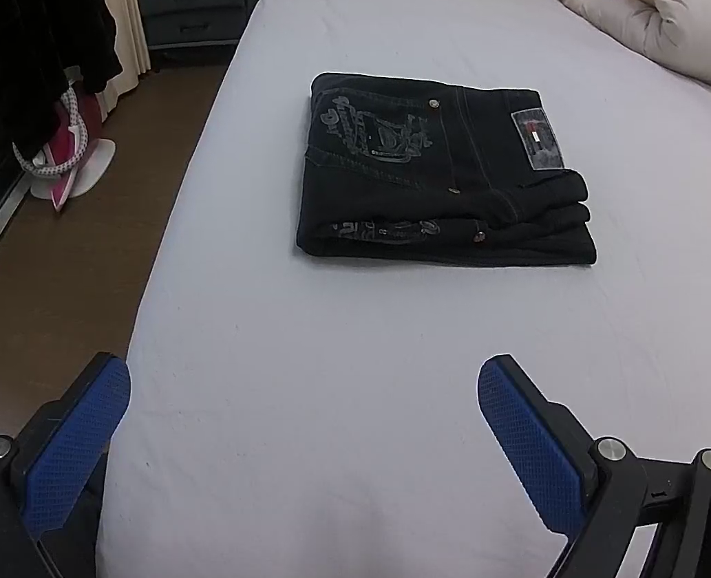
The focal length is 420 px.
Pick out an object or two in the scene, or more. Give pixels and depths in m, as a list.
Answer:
- squat stack mid-bed (444,177): 0.329 m

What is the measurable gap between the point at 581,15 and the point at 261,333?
1.315m

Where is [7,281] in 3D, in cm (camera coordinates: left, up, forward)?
(100.2, -1.0, 94.3)

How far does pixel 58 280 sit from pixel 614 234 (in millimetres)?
1220

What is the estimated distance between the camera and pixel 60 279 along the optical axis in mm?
972

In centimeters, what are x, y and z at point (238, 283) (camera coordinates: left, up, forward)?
(7.3, 0.3, 26.0)

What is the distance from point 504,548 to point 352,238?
0.206 metres

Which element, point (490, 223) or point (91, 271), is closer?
point (490, 223)

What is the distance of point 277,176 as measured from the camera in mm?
337

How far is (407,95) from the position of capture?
0.399 meters

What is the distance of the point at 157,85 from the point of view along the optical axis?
1.513 meters

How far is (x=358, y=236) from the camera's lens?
0.914 feet

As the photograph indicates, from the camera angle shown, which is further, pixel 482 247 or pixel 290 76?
pixel 290 76

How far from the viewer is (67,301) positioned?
93.5 centimetres

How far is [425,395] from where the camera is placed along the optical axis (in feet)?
0.727

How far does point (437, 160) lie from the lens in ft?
1.128

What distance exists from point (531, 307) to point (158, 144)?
1.414m

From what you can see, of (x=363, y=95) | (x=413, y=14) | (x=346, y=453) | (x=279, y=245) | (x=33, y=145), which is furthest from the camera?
(x=33, y=145)
